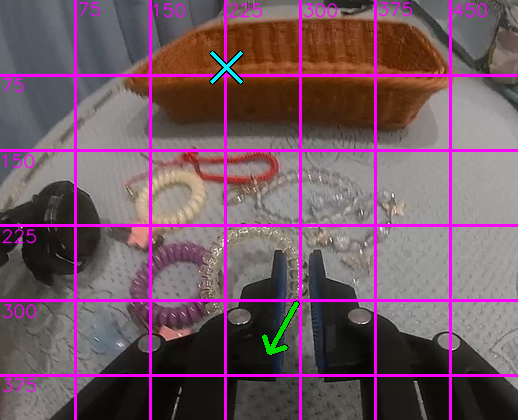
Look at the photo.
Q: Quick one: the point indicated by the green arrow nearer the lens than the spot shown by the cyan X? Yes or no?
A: Yes.
